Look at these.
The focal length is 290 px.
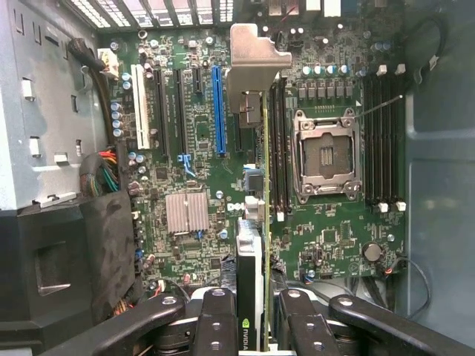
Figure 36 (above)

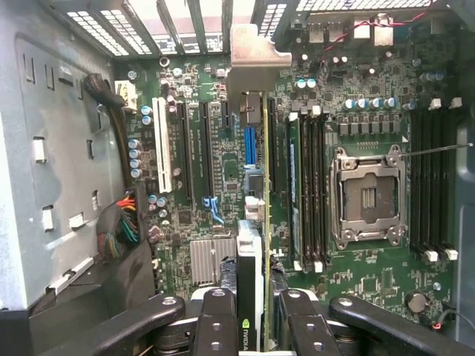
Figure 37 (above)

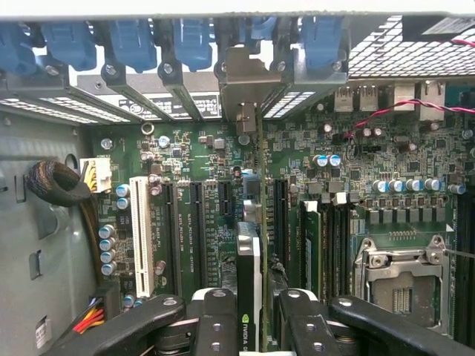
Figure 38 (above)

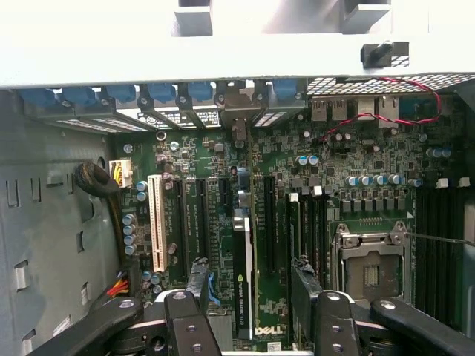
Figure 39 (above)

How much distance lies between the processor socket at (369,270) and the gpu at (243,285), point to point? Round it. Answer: about 6 inches
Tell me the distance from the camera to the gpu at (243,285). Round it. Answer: about 8 inches
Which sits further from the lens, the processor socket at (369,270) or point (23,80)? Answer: the processor socket at (369,270)
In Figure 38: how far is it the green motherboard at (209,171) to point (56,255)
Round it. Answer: about 4 inches
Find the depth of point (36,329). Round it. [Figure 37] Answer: about 6 inches
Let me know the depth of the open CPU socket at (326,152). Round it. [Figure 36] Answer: about 13 inches
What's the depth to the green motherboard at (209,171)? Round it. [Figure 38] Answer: about 9 inches
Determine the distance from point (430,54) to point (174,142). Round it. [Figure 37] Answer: about 10 inches
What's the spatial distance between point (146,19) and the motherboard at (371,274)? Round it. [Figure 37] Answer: about 12 inches
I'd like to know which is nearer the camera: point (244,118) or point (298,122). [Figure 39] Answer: point (244,118)
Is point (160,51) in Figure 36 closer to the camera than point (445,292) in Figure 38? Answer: no
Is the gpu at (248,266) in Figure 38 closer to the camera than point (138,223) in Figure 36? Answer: yes
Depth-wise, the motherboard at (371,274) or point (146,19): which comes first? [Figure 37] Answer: point (146,19)
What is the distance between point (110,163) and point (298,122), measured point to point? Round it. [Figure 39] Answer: about 7 inches
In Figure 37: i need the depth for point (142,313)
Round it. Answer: about 4 inches
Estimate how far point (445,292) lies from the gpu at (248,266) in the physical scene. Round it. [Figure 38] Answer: about 7 inches
